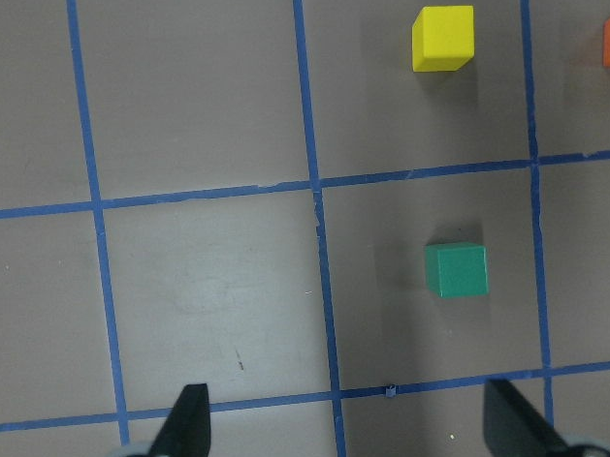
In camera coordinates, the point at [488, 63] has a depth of 0.484 m.
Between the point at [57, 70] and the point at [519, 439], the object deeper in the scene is the point at [57, 70].
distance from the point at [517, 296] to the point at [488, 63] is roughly 0.258 m
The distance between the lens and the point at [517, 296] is 0.499 m.
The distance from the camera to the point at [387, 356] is 0.501 m.
